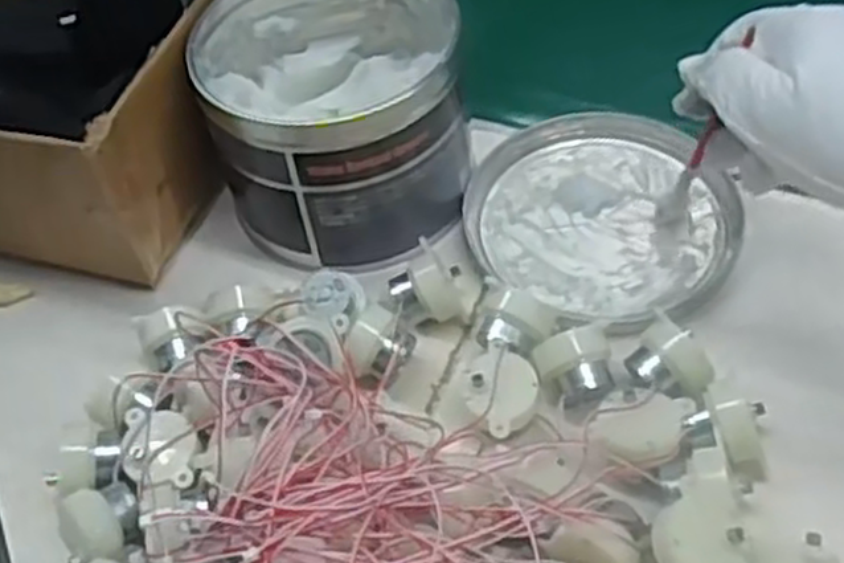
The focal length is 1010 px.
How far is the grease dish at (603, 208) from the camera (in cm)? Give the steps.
Edges: (463, 221), (745, 221)
Physical span ≈ 14.0 cm
Apparent span = 745 - 463 = 282 px
Depth = focal length × physical span / apparent span = 1010 × 14.0 / 282 = 50.1 cm
